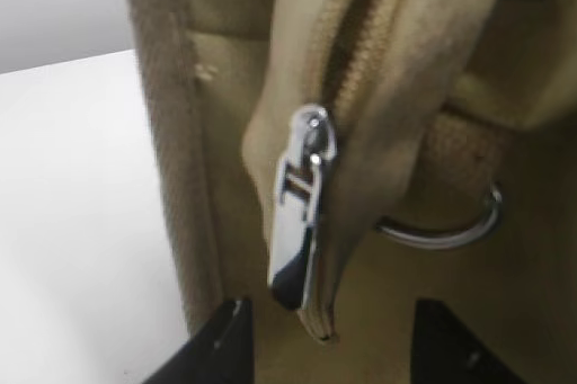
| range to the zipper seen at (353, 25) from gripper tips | 7 cm |
